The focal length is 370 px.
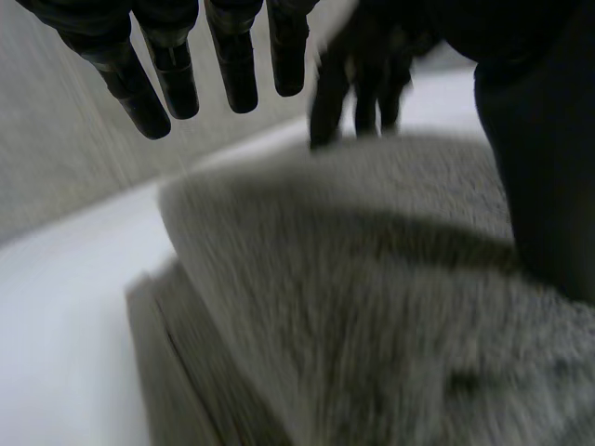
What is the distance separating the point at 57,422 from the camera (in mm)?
180

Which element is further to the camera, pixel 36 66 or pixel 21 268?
pixel 36 66

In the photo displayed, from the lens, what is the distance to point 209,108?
0.61 meters

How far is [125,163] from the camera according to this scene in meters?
0.54

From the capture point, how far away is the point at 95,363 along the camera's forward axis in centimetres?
21.3

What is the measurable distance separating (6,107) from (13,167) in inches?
2.90

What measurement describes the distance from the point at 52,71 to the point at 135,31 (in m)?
0.13

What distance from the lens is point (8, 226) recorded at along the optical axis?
1.531 feet

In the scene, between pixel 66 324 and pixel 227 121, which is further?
pixel 227 121

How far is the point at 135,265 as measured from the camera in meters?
0.32

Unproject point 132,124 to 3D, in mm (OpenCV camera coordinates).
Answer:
(-247, -152, 540)

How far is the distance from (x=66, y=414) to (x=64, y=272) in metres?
0.20

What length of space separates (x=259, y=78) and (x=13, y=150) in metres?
0.40

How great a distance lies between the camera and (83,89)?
1.616 feet

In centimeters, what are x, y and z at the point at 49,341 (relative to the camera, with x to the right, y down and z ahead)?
(-16.9, 7.8, 24.5)

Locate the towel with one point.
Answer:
[372, 317]

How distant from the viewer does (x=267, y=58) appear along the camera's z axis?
66.4 cm

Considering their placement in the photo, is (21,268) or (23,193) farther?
(23,193)
